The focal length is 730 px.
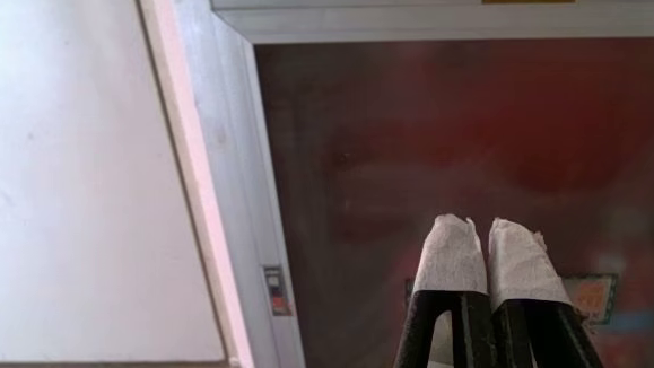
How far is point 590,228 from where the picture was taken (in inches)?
34.18

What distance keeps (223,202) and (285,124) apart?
0.132 meters

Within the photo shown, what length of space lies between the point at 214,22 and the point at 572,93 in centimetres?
37.9

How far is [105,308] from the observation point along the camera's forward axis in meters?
1.333

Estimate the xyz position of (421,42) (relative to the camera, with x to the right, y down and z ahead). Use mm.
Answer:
(100, -144, 764)

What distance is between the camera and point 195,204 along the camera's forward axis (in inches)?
46.58

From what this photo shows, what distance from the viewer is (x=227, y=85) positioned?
815 millimetres

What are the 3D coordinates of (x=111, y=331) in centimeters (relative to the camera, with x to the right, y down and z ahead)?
(-38.8, 27.1, 136.7)

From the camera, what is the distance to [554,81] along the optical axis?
76.9cm

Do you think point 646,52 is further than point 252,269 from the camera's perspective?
No

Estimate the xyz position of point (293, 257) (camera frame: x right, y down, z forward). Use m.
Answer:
(-0.040, 0.095, 0.939)

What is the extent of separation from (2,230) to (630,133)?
3.226ft

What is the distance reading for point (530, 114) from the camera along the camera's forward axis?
0.793 meters

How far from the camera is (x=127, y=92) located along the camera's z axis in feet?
3.555

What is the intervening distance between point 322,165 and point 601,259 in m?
0.371

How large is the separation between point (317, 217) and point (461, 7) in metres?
0.306

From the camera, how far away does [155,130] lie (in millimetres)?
1114

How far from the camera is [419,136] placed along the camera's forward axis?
2.706ft

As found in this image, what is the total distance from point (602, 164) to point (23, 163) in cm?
84.6
